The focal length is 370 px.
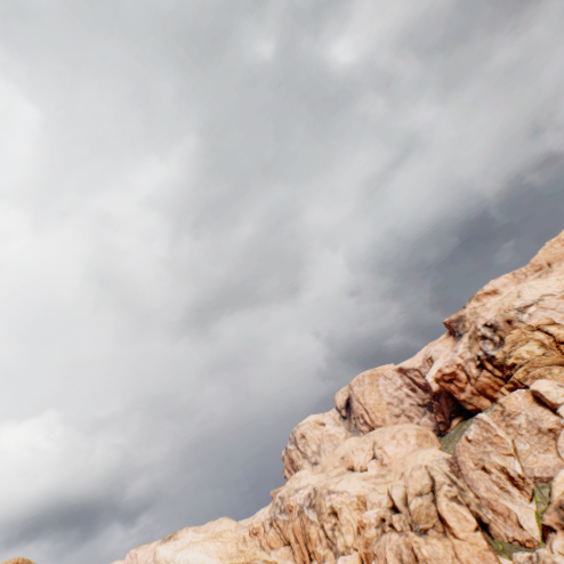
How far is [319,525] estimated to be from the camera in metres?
70.4

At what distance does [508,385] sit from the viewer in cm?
3489

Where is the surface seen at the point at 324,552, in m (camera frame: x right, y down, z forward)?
(7.54, 50.76, 67.52)

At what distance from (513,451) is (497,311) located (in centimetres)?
5981

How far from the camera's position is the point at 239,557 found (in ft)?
185

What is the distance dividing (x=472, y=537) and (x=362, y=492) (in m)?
50.0

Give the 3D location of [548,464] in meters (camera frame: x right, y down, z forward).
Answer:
(19.15, 13.39, 28.06)

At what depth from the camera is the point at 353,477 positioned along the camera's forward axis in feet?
246

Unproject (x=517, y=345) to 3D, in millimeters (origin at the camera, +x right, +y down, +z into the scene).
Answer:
(21135, 5927, 35243)

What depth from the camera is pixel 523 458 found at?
29495mm

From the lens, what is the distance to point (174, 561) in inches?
2220

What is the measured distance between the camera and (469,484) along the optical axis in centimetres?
3029

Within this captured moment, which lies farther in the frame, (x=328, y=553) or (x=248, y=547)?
(x=328, y=553)

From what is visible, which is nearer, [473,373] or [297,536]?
[297,536]

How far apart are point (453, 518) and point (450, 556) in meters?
2.50

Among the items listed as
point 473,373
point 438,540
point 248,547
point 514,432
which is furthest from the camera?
point 473,373

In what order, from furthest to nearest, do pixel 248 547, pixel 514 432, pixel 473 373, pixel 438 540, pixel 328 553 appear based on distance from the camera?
pixel 473 373 → pixel 328 553 → pixel 248 547 → pixel 514 432 → pixel 438 540

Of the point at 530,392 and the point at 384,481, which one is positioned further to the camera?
the point at 384,481

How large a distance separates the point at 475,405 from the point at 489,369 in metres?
9.33

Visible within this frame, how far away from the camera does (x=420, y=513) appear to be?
30.1 meters

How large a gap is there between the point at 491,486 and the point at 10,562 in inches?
1959

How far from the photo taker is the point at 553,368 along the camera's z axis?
32.2 m

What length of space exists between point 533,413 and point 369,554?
823 inches
